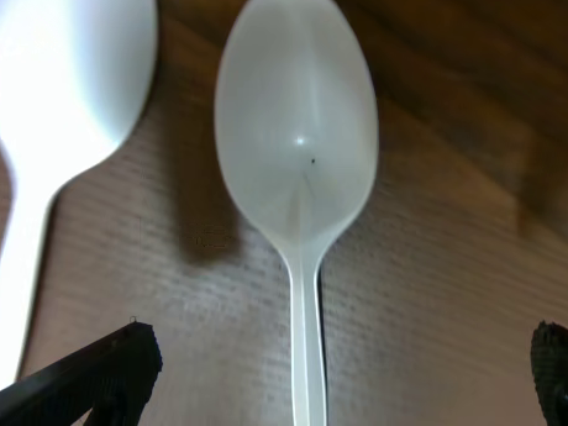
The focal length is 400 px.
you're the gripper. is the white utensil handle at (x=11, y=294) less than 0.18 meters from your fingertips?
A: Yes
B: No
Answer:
A
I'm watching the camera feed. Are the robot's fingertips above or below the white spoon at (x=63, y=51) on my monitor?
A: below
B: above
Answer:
A
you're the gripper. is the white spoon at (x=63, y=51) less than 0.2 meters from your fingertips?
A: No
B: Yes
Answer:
B
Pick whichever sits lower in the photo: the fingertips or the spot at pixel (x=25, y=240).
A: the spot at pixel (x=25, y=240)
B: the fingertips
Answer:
B
